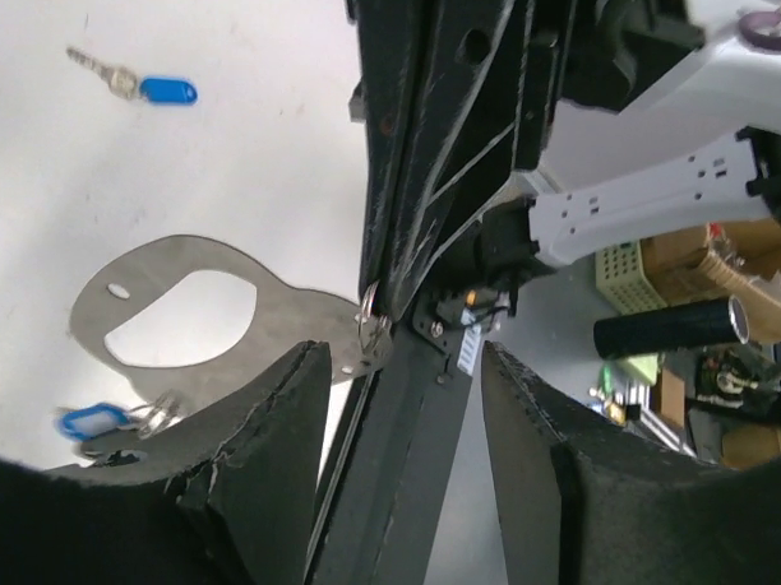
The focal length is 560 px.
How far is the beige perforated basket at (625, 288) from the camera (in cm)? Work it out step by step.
True size: about 7.6 cm
Edge pixels: (601, 292), (644, 273)
Size in the image = sqrt((644 - 601)^2 + (292 - 273)^2) = 47 px
Depth = focal length * true size / size in the image = 560 * 7.6 / 47 = 90.6 cm
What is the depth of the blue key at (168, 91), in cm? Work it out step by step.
True size: about 4.6 cm
Edge pixels: (139, 90), (196, 92)
Size in the image = sqrt((196 - 139)^2 + (92 - 90)^2) = 57 px
Depth = focal length * true size / size in the image = 560 * 4.6 / 57 = 45.2 cm
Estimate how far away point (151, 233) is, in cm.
42.8
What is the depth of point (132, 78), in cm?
44.3
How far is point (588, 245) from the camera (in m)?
0.541
